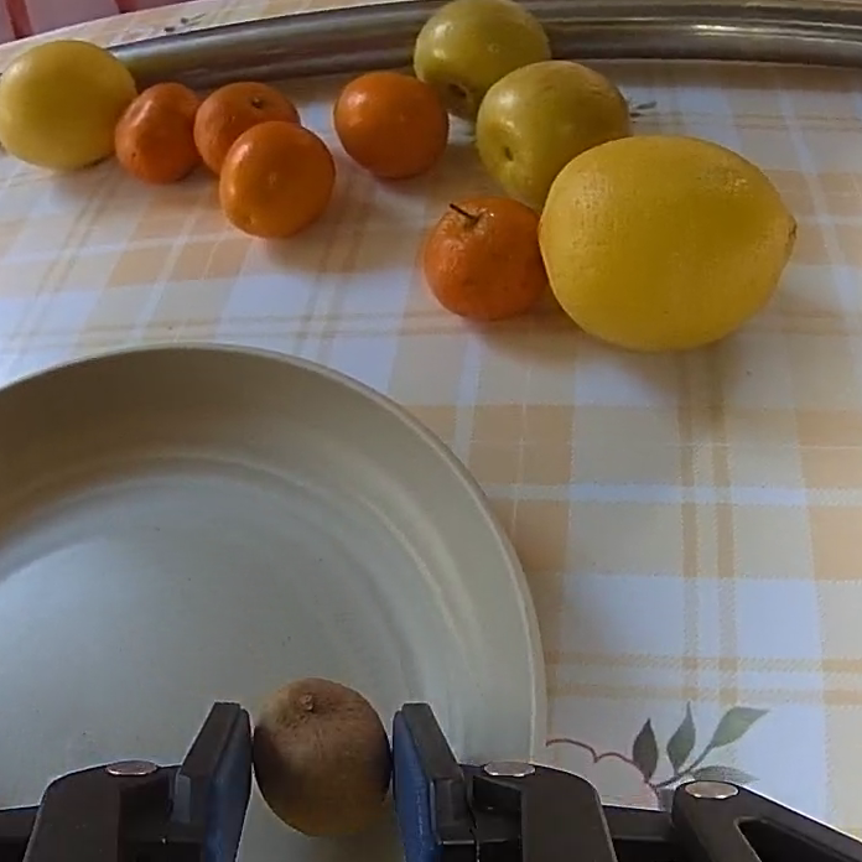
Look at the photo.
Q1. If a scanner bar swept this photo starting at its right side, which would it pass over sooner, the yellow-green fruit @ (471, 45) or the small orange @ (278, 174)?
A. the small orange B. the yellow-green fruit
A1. B

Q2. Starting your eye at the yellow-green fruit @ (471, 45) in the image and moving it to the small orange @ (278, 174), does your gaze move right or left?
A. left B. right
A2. A

